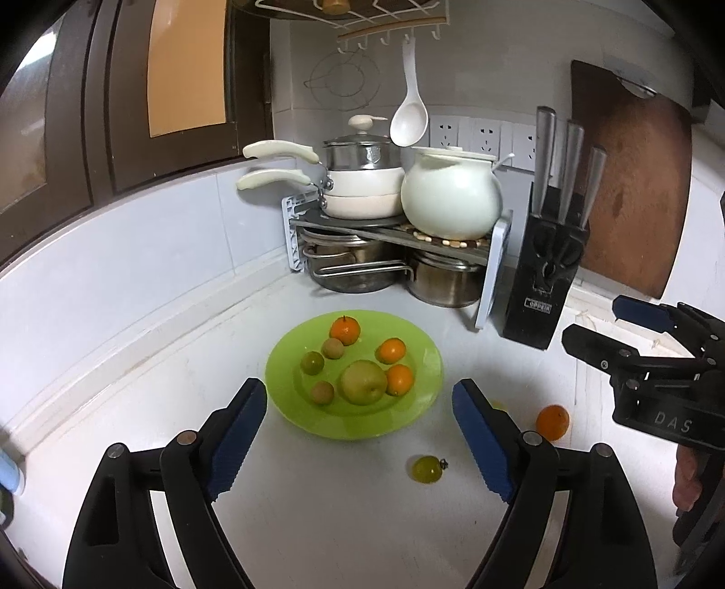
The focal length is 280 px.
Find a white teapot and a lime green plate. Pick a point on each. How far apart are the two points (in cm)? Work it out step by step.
White teapot: pixel (451, 189), depth ≈ 32.5 cm
Lime green plate: pixel (338, 420), depth ≈ 28.0 cm
Offset across the image ≈ 30.9 cm
Depth offset = 32.5 − 28.0 = 4.5 cm
Straight-line distance = √(offset across the image² + depth offset²) = √(30.9² + 4.5²) = 31.2 cm
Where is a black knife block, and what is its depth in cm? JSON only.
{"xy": [539, 291], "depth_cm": 33.8}
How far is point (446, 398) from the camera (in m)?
0.310
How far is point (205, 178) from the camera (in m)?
0.382
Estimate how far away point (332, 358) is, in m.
0.363
